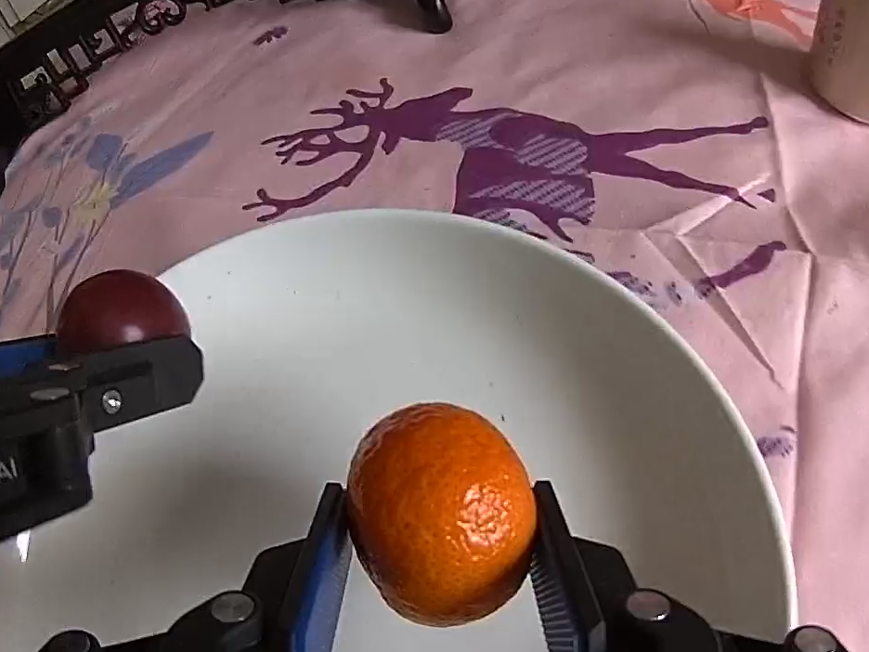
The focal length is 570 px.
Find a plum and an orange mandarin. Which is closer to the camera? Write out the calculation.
Plum: pixel (121, 310), depth ≈ 13.0 cm
Orange mandarin: pixel (441, 524), depth ≈ 9.7 cm
Depths: 9.7 < 13.0
Answer: orange mandarin
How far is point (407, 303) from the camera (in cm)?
18.8
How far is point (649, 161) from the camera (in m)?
0.219
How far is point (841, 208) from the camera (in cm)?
18.9
